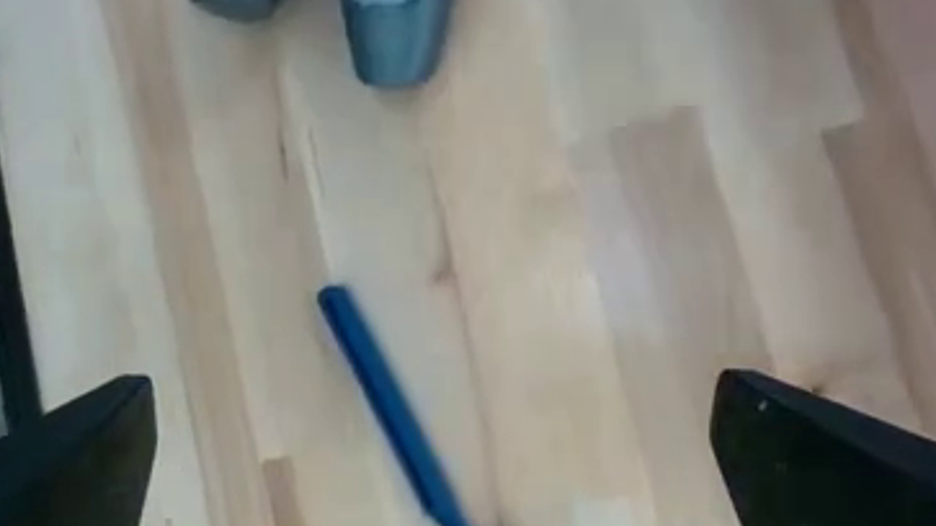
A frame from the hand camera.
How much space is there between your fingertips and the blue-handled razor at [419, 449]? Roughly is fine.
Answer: 18 cm
